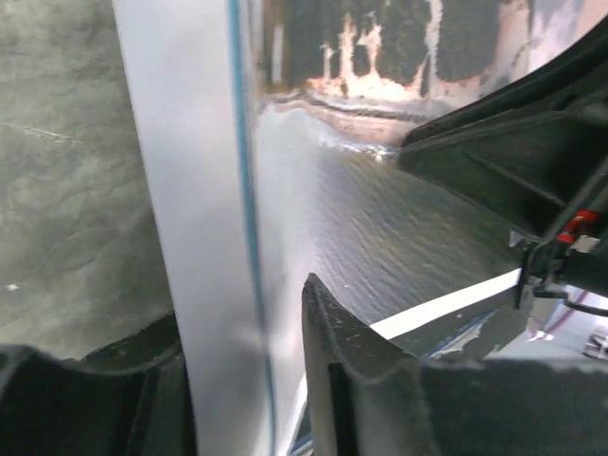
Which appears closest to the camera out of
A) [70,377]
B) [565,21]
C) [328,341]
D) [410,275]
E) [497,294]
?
[70,377]

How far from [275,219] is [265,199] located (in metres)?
0.012

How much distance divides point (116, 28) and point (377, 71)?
0.127 meters

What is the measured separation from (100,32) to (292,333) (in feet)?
0.525

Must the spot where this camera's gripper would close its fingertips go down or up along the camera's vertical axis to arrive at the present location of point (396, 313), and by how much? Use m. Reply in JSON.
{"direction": "down", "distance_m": 0.040}

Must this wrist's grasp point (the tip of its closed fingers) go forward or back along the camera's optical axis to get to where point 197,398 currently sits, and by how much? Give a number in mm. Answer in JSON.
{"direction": "back", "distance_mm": 72}

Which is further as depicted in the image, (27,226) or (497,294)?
(497,294)

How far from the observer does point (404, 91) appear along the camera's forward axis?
22.5 centimetres

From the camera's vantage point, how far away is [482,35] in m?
0.257

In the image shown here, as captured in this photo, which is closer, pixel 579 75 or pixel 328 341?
pixel 328 341

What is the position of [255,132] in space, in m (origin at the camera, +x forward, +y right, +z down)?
(0.167, -0.020, -0.039)

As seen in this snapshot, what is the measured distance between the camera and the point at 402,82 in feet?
0.728

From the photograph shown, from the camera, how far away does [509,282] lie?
0.394 meters

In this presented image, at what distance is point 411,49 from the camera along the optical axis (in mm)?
219

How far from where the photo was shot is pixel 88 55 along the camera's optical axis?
12.4cm

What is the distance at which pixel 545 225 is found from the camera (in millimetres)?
195

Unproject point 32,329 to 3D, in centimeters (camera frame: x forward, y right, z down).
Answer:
(13.6, -9.3, 3.5)

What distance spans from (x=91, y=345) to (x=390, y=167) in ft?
0.571

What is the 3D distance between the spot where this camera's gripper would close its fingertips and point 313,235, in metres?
0.065

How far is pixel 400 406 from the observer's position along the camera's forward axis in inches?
1.31

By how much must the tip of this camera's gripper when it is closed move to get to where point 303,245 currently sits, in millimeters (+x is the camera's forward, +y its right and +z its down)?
(58, 12, -10)

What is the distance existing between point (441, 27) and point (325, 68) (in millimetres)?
89

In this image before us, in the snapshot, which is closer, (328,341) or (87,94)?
(328,341)

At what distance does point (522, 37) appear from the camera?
28.8 centimetres

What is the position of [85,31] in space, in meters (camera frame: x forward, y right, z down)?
(0.122, -0.067, -0.060)

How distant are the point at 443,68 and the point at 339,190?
100mm

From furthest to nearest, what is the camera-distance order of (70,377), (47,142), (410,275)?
(410,275), (47,142), (70,377)
